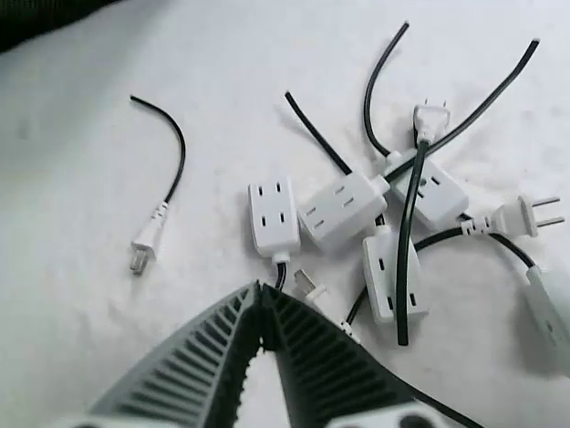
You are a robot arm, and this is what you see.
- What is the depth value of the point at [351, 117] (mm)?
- 266 millimeters
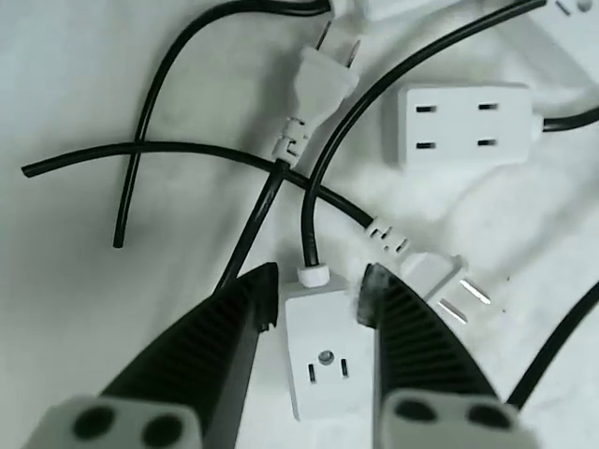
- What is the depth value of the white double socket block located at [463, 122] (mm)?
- 152 millimeters
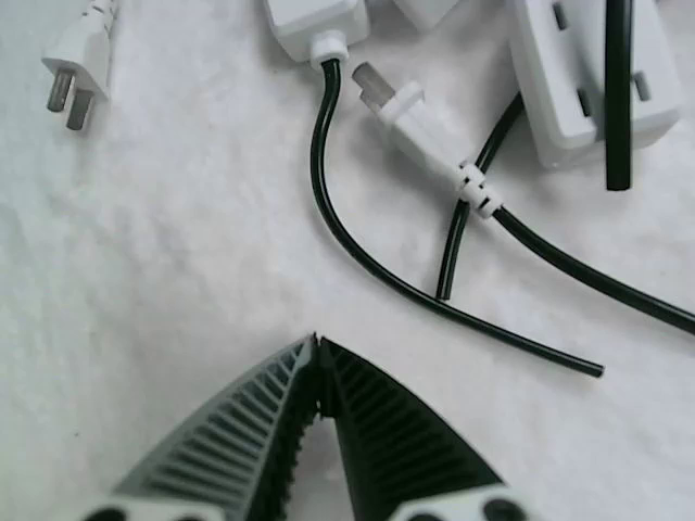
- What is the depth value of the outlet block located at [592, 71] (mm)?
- 107 millimeters
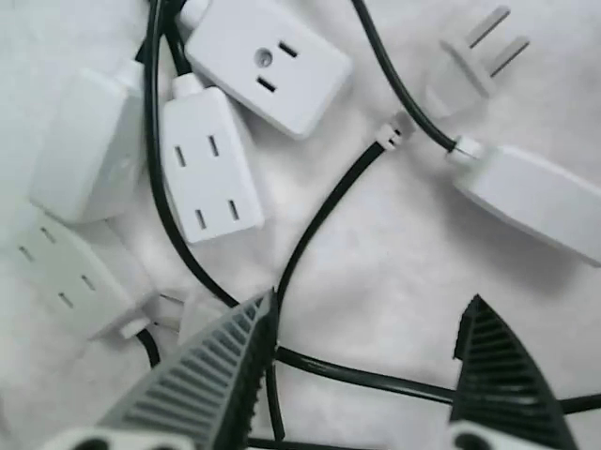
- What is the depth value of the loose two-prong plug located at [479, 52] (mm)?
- 136 millimeters
